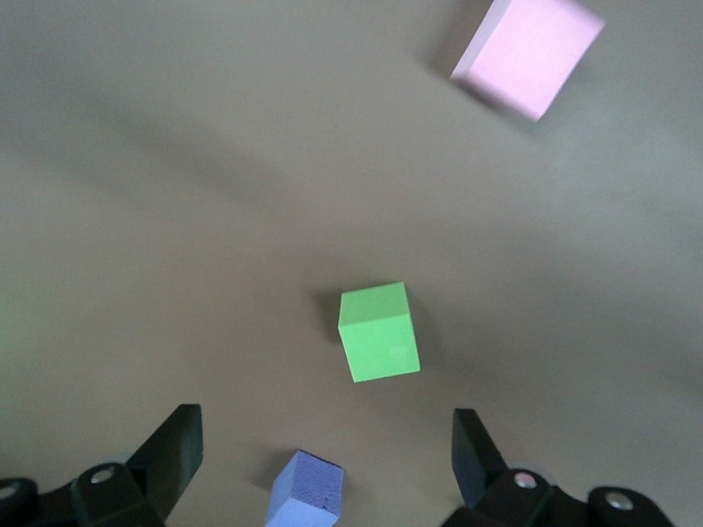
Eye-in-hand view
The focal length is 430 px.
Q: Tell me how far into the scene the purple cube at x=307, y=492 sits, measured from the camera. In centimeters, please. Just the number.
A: 43.6
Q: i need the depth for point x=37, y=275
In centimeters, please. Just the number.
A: 40.8
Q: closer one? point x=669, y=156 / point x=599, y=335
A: point x=669, y=156
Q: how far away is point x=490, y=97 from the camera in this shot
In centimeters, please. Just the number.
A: 33.5
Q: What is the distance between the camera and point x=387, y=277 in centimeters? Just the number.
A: 40.1
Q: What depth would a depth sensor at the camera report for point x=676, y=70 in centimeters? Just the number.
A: 32.6
